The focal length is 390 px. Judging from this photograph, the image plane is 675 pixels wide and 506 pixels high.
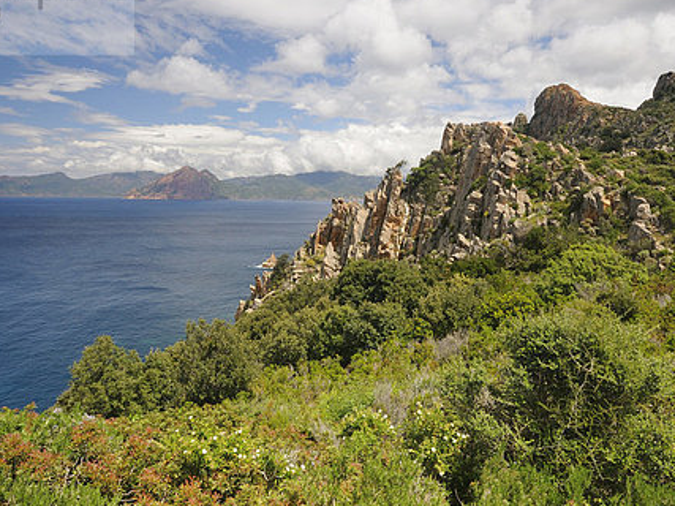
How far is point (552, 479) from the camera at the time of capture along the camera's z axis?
537 cm

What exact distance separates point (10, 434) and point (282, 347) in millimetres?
13626

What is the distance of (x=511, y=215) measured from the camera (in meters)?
33.7

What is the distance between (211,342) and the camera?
17738mm

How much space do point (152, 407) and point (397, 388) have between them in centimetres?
1234

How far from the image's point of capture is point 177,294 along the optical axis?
61342 millimetres

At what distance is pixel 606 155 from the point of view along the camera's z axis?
43.9 m

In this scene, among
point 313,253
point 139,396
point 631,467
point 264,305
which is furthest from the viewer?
point 313,253

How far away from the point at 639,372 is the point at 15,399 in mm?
40128

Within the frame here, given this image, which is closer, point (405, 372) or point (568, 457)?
point (568, 457)

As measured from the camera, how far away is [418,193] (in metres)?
50.7

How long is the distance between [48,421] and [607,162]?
46156 mm

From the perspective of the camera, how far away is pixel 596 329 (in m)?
6.50

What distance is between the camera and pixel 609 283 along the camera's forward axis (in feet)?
56.1

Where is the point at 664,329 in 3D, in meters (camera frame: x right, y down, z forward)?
(10.03, 2.36, 11.02)

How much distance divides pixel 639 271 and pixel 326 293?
21.4 m

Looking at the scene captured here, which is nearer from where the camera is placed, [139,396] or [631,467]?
[631,467]

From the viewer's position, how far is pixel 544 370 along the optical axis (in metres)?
6.68

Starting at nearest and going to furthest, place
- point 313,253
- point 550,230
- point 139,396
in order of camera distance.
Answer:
point 139,396 < point 550,230 < point 313,253

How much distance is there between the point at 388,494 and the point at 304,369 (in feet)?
37.9

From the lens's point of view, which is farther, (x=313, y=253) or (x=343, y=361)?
(x=313, y=253)

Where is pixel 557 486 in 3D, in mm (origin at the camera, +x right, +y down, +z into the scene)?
(3153, 3334, 5275)

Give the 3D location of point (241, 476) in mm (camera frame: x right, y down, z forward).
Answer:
(-1349, 3208, 5689)
